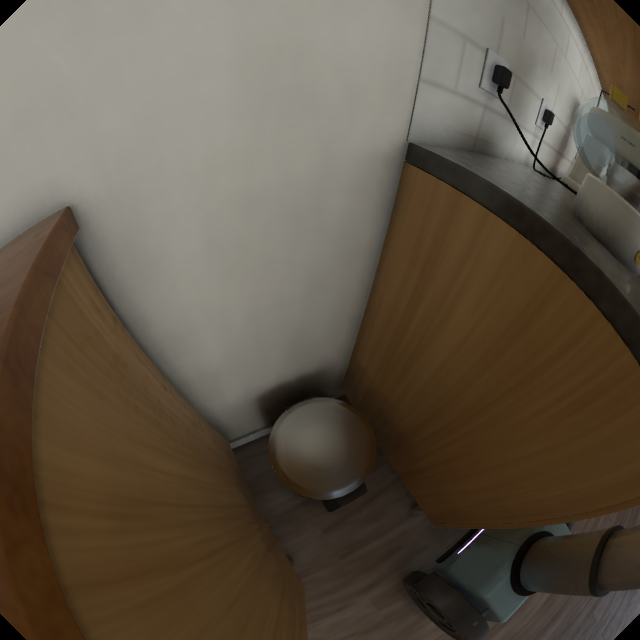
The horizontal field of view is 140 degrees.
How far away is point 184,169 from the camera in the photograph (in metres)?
0.206

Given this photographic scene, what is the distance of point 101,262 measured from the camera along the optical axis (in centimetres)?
21.7

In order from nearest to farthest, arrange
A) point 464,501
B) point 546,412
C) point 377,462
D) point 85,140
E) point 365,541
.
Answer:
1. point 85,140
2. point 546,412
3. point 464,501
4. point 365,541
5. point 377,462

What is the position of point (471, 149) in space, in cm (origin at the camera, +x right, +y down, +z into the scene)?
(28.4, -32.0, 35.9)

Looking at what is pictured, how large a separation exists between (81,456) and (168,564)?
4.41 inches

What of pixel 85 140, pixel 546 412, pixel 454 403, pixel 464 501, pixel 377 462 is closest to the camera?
pixel 85 140

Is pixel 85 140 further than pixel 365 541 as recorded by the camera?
No

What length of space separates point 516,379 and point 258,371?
488 millimetres

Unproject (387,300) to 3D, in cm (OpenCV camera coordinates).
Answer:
(13.1, -3.8, 49.7)

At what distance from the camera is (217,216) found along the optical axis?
0.266 metres

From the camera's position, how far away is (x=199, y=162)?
8.25 inches

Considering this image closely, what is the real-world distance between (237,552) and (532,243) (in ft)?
1.825

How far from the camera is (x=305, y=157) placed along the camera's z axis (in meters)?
0.263

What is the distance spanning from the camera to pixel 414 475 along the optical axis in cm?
62.0

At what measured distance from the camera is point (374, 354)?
0.615m

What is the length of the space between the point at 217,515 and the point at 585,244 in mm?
599

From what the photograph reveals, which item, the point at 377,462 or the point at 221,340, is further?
the point at 377,462

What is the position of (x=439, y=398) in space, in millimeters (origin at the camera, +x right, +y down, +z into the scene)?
(225, 148, 443)

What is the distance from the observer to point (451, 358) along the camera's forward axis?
387mm

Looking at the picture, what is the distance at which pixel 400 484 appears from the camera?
2.577ft

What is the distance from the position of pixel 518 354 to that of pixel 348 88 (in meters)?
0.382

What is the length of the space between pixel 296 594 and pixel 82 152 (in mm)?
808

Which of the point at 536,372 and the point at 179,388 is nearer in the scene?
the point at 536,372
